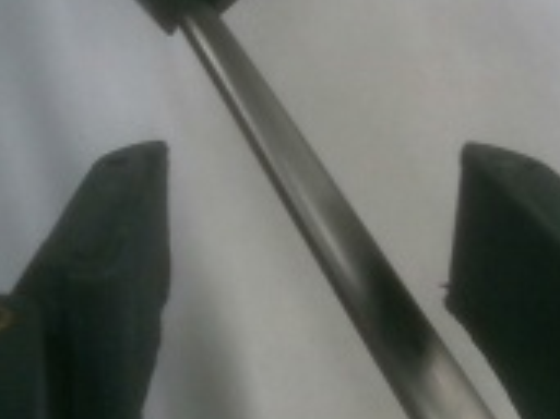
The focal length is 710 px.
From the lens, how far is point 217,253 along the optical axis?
0.154 metres

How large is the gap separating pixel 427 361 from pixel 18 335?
42 mm

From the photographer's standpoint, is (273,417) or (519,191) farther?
(273,417)

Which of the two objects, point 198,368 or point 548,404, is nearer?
point 548,404

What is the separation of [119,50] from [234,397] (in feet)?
0.260

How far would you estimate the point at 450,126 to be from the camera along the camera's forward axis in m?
0.192

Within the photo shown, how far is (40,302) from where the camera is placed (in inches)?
2.66

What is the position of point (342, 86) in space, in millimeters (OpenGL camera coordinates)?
(16, 31, -181)

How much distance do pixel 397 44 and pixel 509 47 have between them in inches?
1.57

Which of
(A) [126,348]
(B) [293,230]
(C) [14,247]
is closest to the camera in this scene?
(A) [126,348]

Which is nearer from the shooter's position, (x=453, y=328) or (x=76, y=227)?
(x=76, y=227)

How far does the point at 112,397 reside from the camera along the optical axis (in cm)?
7.0

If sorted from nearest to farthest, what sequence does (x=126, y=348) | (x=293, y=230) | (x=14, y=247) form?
(x=126, y=348)
(x=14, y=247)
(x=293, y=230)

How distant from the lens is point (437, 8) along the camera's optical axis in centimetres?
20.3

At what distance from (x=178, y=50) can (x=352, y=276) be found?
3.86 inches

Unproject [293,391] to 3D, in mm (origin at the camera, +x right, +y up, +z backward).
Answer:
(3, -38, -153)

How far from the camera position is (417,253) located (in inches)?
6.93

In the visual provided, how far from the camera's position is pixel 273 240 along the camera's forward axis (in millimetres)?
161

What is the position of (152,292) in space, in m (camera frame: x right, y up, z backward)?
(-0.015, -0.010, -0.084)

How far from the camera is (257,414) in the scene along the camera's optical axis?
0.486ft

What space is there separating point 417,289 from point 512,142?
56 millimetres

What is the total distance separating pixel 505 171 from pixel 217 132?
0.085m

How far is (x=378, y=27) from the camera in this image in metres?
0.192
